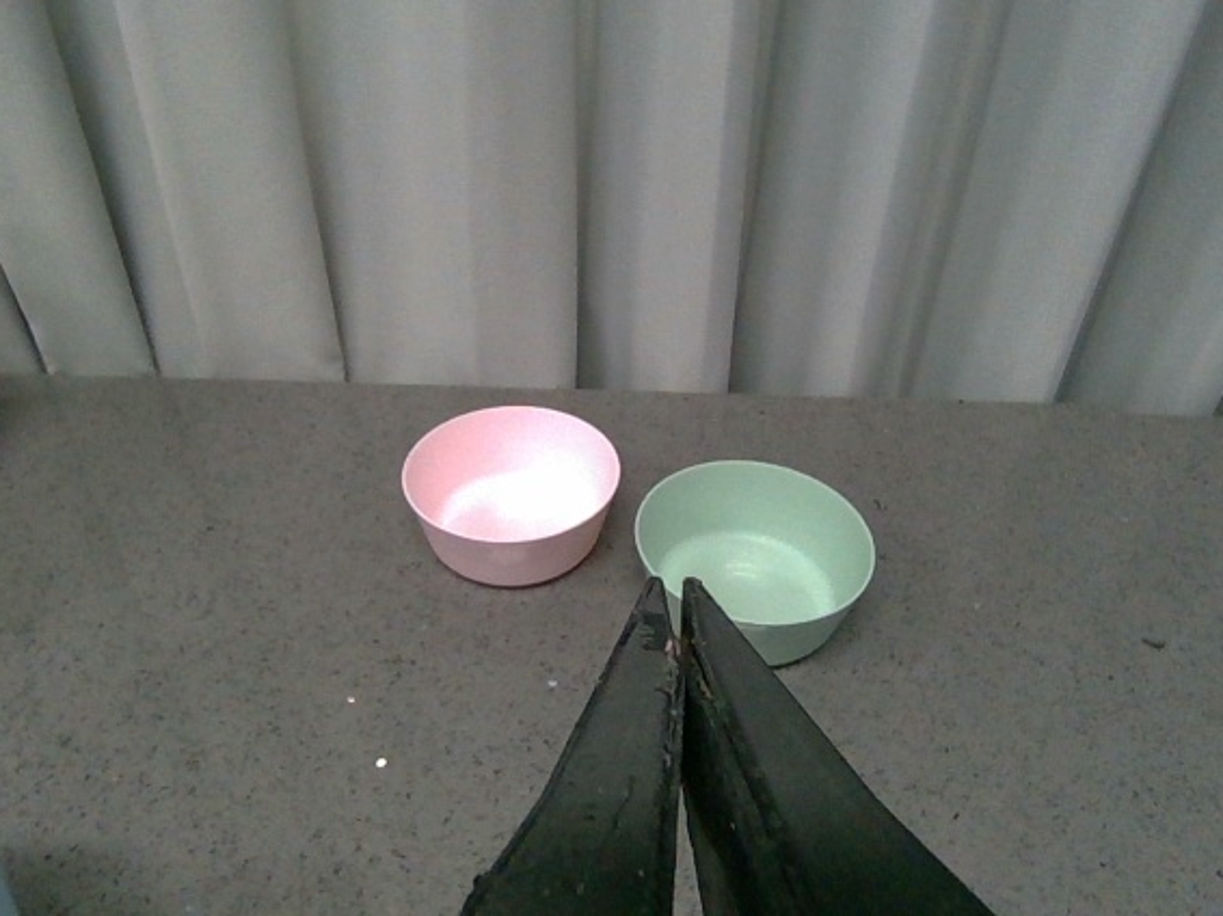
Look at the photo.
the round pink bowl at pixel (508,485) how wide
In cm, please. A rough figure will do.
11 cm, roughly.

